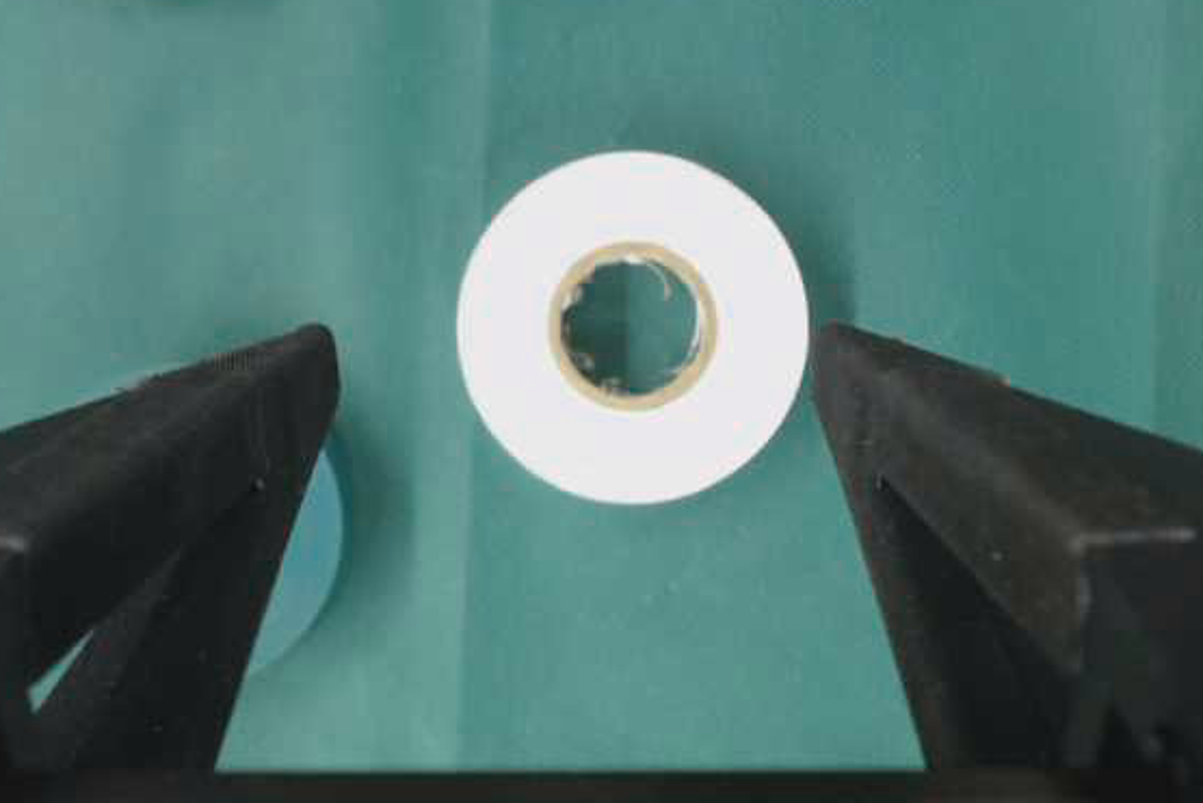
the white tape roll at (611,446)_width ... 0.08 metres
